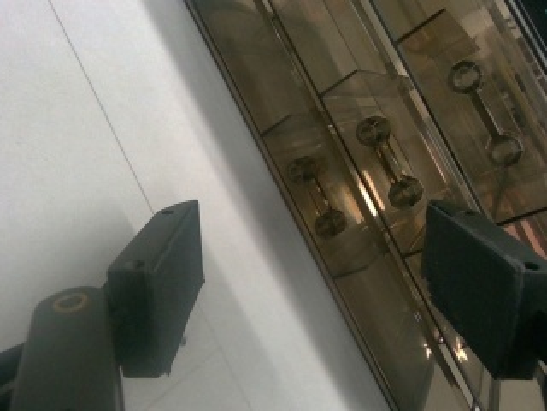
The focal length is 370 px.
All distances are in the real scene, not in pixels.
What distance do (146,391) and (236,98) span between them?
4.77 inches

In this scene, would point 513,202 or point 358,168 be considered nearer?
point 513,202

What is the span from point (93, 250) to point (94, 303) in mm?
44

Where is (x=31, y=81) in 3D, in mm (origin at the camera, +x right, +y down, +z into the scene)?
(-69, -35, 106)

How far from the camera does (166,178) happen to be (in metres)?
0.127

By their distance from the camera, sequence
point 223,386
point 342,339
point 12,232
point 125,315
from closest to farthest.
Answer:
point 125,315 → point 12,232 → point 223,386 → point 342,339

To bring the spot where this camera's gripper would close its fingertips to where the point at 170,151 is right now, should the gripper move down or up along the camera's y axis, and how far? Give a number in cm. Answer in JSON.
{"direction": "up", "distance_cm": 2.5}

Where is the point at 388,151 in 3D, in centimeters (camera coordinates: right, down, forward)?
(4.2, -2.0, 13.6)

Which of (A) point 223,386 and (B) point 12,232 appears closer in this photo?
(B) point 12,232

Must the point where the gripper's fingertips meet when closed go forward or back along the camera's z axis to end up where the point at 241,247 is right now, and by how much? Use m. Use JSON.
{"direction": "forward", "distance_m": 0.027}

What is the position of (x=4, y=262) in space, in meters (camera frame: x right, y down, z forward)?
(-0.062, 0.013, 0.085)

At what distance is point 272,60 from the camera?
0.155 m

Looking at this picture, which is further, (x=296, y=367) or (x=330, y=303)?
(x=330, y=303)

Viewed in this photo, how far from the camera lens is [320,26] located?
0.141 meters

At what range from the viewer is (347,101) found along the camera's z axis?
0.465 ft

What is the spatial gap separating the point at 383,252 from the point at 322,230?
2.8 centimetres

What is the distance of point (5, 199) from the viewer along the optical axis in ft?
0.297

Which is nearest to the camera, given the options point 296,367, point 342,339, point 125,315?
point 125,315

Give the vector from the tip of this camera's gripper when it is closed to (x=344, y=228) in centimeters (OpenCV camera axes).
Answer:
(1.9, 0.3, 4.3)

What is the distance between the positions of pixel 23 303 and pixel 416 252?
126 millimetres

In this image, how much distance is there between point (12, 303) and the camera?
3.31 inches

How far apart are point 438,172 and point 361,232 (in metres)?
0.039

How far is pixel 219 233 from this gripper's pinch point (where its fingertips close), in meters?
0.037

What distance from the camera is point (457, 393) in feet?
0.484

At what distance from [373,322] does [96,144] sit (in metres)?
0.129

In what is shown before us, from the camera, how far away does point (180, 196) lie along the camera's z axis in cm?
12.8

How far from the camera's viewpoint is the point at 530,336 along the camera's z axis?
67 millimetres
